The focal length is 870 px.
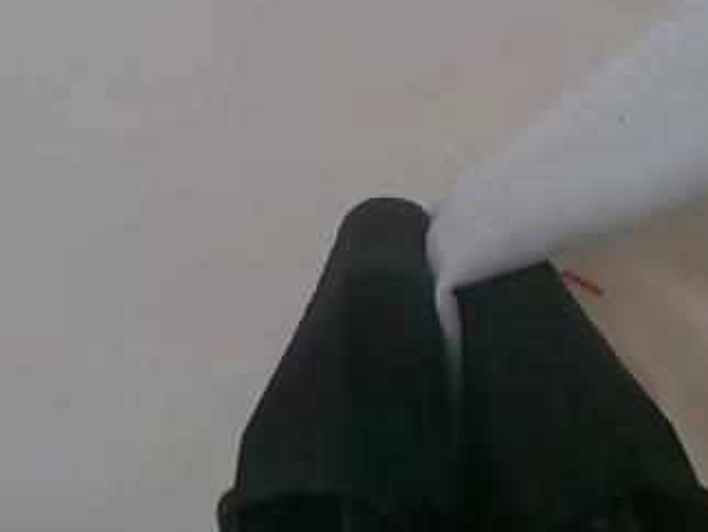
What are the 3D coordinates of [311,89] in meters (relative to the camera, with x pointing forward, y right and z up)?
(0.525, -0.026, 0.109)

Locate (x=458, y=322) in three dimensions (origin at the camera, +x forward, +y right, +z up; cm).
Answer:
(7.6, 0.9, -0.5)

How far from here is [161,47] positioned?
506 mm

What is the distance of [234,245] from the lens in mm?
569

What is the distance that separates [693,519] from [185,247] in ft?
1.706

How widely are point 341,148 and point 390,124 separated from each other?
34 millimetres

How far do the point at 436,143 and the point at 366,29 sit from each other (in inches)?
3.41

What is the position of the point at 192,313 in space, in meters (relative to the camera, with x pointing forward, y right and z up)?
(0.589, -0.108, -0.031)

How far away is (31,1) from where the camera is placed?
1.598 ft

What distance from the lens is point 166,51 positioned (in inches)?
19.99

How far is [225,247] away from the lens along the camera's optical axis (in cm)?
56.9

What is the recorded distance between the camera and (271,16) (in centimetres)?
50.3

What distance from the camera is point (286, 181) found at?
0.552m

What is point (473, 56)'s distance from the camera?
1.720 feet

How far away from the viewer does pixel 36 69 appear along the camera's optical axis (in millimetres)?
505
